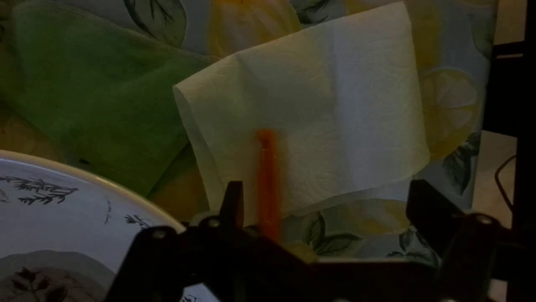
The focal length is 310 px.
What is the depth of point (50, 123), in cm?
22.0
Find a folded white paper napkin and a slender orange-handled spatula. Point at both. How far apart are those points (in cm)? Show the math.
Folded white paper napkin: pixel (360, 108), depth ≈ 23.3 cm
Slender orange-handled spatula: pixel (269, 180), depth ≈ 23.5 cm
Gap across the image ≈ 8.8 cm
Depth gap = 23.5 − 23.3 = 0.2 cm
Straight-line distance = √(gap across the image² + depth gap²) = √(8.8² + 0.2²) = 8.8 cm
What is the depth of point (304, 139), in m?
0.235
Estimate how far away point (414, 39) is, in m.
0.245
